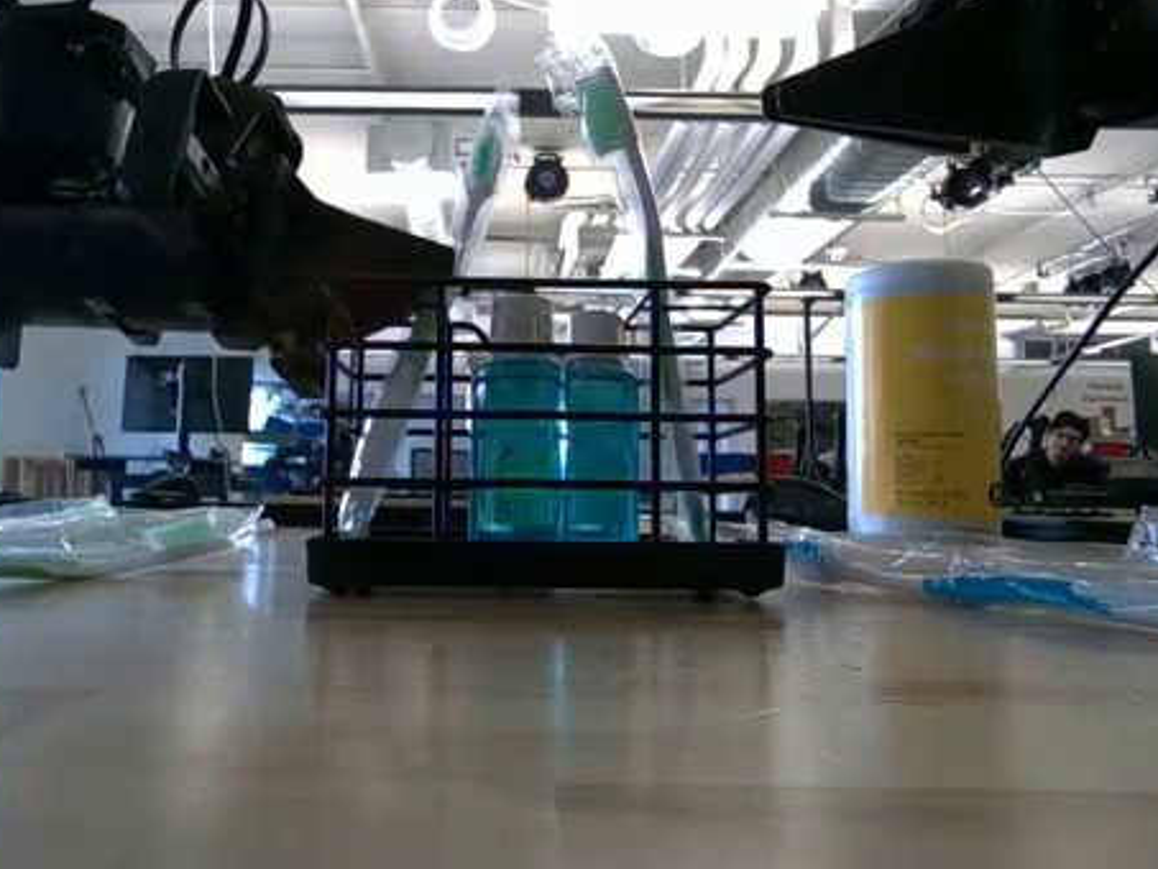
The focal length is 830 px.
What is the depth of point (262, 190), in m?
0.310
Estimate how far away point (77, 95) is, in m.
0.350
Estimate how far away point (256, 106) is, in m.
0.350
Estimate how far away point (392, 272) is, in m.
0.324
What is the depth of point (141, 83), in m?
0.270
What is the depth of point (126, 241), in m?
0.330
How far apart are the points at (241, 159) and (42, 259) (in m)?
0.090
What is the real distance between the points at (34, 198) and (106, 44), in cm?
7.5
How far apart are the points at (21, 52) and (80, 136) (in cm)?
3.9
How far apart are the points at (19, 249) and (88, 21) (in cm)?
10.3
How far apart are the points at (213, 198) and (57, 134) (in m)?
0.102
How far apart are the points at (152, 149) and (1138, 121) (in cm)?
27.6
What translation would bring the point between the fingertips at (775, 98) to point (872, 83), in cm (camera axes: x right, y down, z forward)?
2.3, 0.3, -2.1
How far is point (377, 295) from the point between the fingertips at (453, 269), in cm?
3.7
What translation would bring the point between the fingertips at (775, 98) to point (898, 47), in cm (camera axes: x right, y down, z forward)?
2.8, -0.6, -2.6
